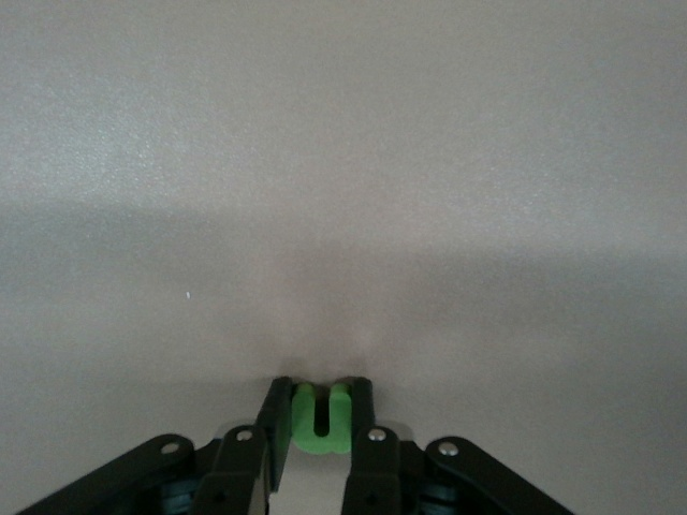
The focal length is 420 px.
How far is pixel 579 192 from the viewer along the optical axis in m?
0.150

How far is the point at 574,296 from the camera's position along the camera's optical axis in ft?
0.506

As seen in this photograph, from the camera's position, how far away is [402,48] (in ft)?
0.475

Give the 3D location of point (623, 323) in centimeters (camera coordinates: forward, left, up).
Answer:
(15.5, -10.4, -2.3)

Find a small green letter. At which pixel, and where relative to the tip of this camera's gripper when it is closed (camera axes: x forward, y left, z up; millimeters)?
[320,415], offset (-9, 0, 5)

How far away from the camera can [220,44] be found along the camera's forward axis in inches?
5.67

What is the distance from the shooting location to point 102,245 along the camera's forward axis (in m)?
0.150

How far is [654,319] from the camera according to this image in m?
0.155

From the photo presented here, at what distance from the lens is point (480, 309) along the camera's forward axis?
154mm

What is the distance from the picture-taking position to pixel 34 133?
14.6 centimetres

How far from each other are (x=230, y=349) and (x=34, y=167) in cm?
9.5

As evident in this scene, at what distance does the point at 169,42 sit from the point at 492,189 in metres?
0.125

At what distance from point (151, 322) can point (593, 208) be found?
167 millimetres

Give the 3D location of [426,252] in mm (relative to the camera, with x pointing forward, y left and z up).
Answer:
(152, -29, 3)

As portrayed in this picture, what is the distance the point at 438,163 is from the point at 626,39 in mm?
79
